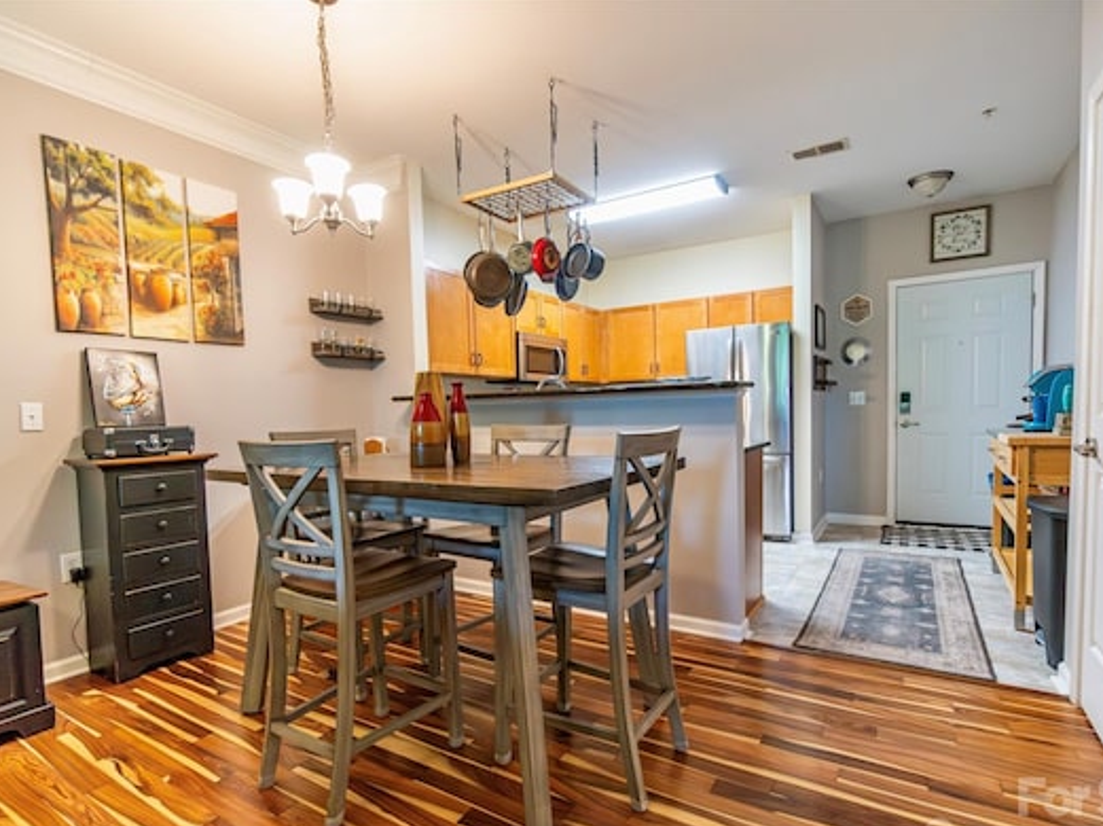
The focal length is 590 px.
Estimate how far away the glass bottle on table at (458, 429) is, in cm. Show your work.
Opposite edges: (460, 381), (460, 466)
Physical size: about 29.9 cm
Apparent size = 466 - 381 = 85 px
Distance from the camera = focal length * physical size / apparent size = 590 * 29.9 / 85 = 207.5 cm
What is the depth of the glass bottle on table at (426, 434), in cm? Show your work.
Opposite edges: (428, 391), (428, 468)
Physical size: about 25.8 cm
Apparent size = 468 - 391 = 77 px
Distance from the camera = focal length * physical size / apparent size = 590 * 25.8 / 77 = 197.7 cm
